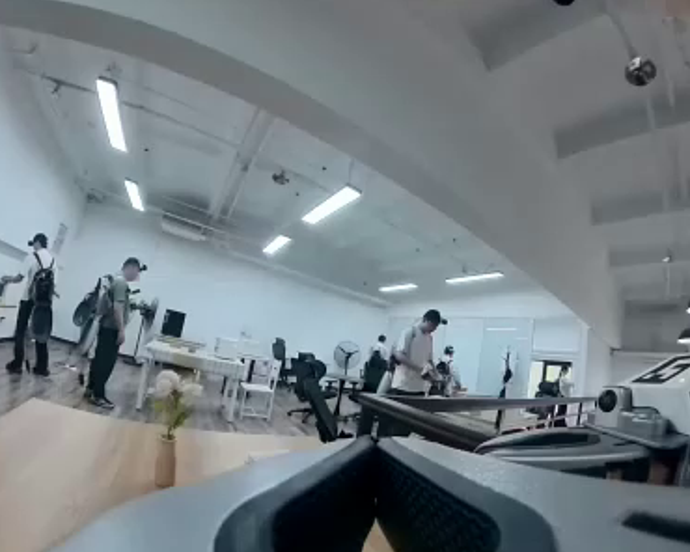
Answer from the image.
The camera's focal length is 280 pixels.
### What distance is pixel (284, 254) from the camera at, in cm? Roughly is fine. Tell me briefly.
From the viewpoint of this photo, pixel (284, 254) is 598 cm away.

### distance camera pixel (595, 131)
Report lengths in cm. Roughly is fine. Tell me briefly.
Pixel (595, 131) sits 213 cm from the camera.

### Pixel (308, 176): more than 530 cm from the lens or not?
No

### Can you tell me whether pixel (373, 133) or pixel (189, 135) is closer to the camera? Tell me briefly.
Between pixel (373, 133) and pixel (189, 135), the one more in the foreground is pixel (373, 133).

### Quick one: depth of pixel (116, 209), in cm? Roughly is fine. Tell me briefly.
The distance between the lens and pixel (116, 209) is 478 cm.

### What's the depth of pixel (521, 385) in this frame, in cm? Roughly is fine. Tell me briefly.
Relative to the camera, pixel (521, 385) sits at a depth of 423 cm.

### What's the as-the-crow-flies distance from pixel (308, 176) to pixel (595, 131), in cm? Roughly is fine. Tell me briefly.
A straight line from pixel (308, 176) to pixel (595, 131) would be 355 cm long.

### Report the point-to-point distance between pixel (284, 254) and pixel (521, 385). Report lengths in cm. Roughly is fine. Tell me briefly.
Between pixel (284, 254) and pixel (521, 385), the distance is 531 cm.

